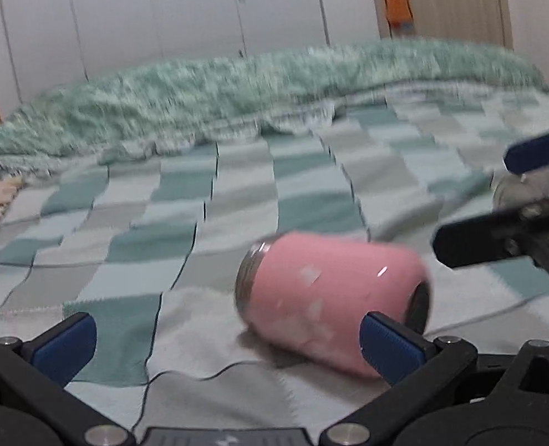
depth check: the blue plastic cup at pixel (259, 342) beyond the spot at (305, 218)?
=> This photo doesn't show any blue plastic cup.
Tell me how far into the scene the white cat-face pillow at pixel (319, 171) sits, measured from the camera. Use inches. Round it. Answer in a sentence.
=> No white cat-face pillow in view, so I can't say.
